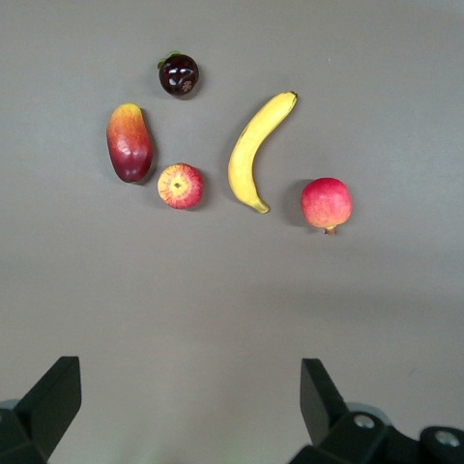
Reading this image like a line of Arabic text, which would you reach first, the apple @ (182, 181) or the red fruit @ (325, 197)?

the red fruit

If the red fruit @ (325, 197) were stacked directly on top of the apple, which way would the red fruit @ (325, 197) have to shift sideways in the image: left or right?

left

